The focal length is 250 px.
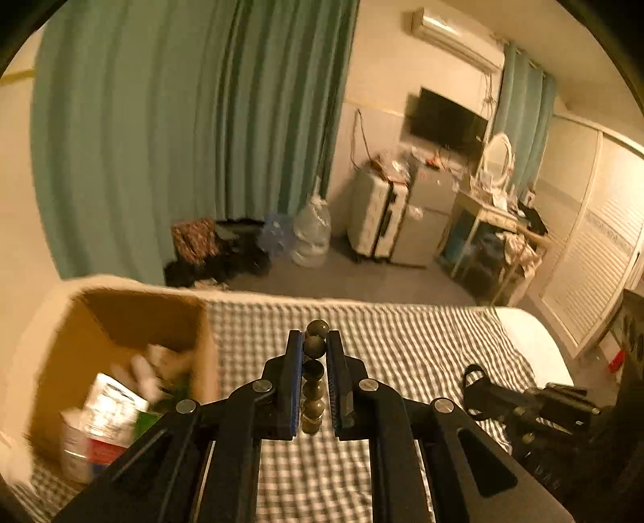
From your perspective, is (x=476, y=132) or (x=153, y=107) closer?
(x=153, y=107)

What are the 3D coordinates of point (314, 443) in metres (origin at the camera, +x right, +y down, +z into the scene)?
(0.002, 0.251, 0.300)

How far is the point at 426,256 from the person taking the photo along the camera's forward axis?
6.030ft

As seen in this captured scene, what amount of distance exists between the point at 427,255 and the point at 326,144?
1.178 meters

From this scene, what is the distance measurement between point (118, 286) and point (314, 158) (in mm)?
1692

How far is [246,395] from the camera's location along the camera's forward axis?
0.071 metres

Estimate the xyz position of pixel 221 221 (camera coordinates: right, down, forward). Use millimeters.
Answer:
(-787, -431, 1976)

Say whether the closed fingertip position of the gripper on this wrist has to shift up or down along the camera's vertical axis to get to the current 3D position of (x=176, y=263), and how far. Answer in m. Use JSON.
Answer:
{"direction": "up", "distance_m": 0.089}

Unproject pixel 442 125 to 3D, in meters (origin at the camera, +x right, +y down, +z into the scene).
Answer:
(1.041, -1.187, 1.532)

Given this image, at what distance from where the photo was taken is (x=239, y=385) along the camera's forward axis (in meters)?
0.356

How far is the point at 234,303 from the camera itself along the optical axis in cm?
47.8

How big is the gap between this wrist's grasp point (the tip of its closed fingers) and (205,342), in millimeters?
186

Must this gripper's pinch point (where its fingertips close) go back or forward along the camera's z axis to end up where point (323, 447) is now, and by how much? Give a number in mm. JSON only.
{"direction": "forward", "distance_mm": 165}

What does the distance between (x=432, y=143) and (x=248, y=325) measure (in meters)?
1.995

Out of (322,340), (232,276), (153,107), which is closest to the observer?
(322,340)

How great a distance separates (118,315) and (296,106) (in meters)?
1.827

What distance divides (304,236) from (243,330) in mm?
1163

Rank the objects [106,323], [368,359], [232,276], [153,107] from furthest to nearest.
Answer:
[232,276] > [153,107] > [368,359] > [106,323]

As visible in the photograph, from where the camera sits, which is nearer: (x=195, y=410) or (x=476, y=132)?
(x=195, y=410)

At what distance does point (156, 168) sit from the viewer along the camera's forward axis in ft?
2.950

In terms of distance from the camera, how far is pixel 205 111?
4.219ft

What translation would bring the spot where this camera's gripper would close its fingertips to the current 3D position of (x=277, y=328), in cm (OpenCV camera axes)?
(-6.8, 7.1, 32.2)

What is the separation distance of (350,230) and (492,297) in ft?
4.250

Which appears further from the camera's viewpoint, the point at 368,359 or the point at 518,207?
the point at 518,207

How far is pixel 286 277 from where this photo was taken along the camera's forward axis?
1.542 m

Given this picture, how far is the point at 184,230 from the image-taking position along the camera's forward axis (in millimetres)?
1367

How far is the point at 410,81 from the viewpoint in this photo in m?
1.376
